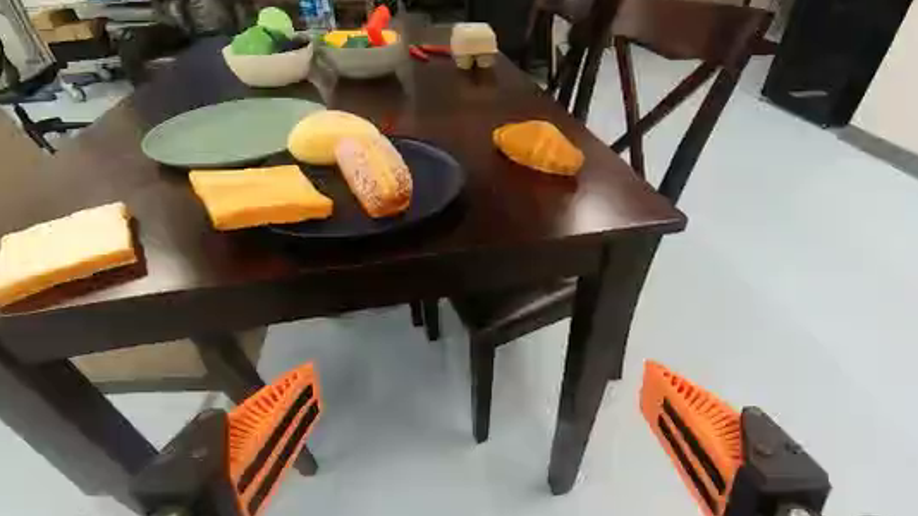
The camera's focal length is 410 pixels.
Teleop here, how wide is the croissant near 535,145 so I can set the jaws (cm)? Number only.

5.9

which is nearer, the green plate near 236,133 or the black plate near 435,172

black plate

